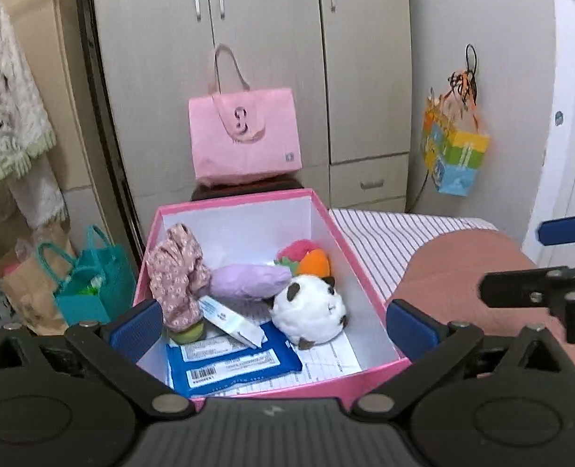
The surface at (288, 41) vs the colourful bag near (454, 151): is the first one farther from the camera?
Yes
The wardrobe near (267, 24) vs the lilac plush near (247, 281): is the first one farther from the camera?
Yes
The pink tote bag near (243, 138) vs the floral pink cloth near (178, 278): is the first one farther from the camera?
Yes
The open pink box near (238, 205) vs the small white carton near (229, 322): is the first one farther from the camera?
Yes
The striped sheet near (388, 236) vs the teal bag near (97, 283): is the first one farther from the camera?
No
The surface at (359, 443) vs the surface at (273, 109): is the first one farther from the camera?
No
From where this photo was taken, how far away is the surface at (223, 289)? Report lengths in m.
0.354 metres
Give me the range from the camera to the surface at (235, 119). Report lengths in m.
0.972 metres
